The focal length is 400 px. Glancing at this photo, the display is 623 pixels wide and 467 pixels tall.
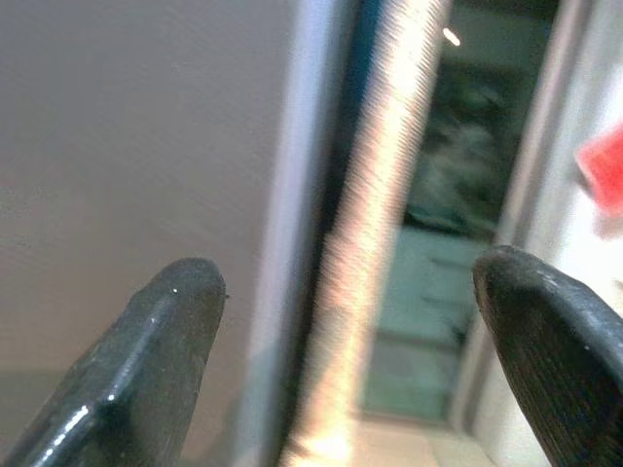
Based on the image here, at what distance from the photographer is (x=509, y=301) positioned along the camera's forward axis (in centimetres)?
8.1

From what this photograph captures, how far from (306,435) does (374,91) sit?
0.453ft

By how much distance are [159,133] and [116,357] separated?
0.087 m

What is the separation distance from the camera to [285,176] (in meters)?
0.134

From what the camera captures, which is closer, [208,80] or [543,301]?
[543,301]

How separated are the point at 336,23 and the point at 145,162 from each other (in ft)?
0.249

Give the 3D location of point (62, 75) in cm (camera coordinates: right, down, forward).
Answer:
(-7.8, -5.0, 12.2)

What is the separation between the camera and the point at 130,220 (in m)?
0.133

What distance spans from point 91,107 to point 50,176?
0.089ft

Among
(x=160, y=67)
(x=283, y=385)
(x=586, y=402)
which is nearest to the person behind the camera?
(x=586, y=402)

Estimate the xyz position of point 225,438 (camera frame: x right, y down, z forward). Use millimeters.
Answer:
(-35, 80, 158)

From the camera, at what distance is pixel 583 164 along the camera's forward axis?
1.026 m

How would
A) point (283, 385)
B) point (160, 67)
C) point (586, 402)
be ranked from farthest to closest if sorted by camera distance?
point (283, 385)
point (160, 67)
point (586, 402)

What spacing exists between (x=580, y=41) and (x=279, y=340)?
1.318m

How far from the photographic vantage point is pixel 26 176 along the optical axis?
129mm

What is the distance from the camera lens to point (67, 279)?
0.138 m

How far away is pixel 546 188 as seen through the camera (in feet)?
3.790

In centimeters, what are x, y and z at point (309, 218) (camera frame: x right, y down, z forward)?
(-0.2, -0.6, 13.9)

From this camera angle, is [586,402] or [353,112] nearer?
[586,402]

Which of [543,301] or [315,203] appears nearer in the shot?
[543,301]

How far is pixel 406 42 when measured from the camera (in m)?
0.136

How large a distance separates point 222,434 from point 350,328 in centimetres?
6.6

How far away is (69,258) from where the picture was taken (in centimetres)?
13.6
